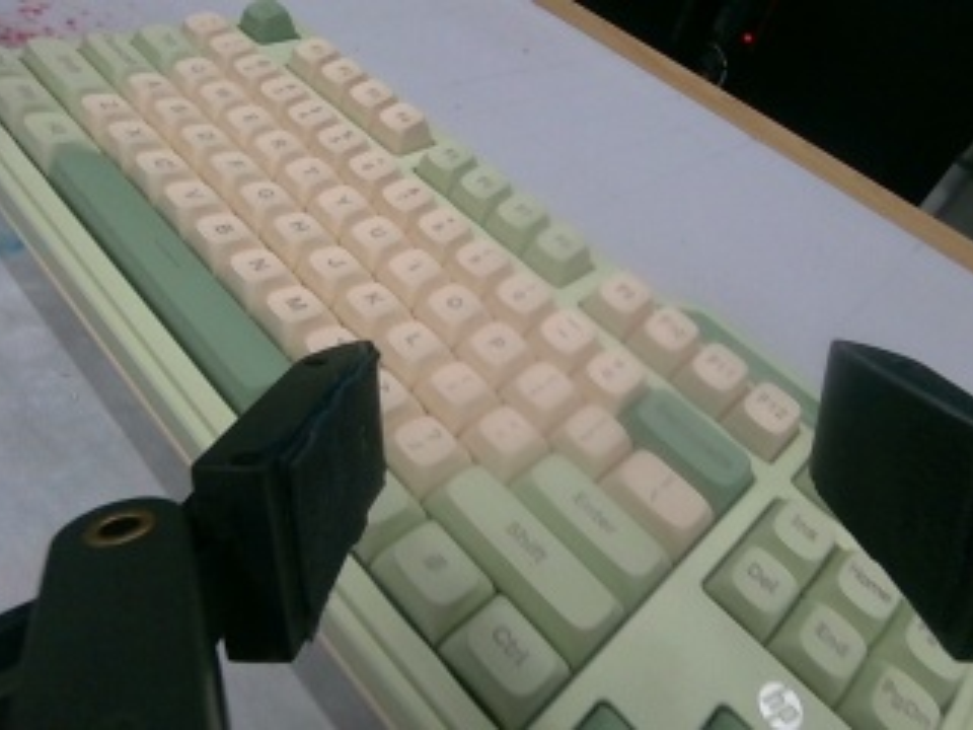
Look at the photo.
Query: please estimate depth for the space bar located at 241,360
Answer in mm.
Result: 166mm
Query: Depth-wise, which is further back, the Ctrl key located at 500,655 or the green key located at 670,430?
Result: The green key
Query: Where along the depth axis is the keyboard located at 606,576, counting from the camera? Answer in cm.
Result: 15.1cm
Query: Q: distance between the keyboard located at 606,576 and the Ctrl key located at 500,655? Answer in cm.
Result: 3.1cm
